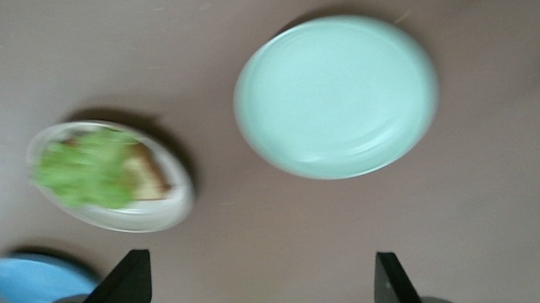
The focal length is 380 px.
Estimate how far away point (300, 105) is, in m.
0.421
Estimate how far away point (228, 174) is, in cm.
50.4
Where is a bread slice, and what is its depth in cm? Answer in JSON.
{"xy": [153, 188], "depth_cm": 49.7}
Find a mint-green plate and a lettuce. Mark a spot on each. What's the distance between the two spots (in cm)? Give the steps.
Mint-green plate: at (337, 97), depth ≈ 41.3 cm
Lettuce: at (83, 169), depth ≈ 45.4 cm
Gap across the image ≈ 30.9 cm
Depth gap = 45.4 - 41.3 = 4.1 cm
Distance = √(gap across the image² + depth gap²) = √(30.9² + 4.1²) = 31.2 cm
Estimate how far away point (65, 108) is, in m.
0.455
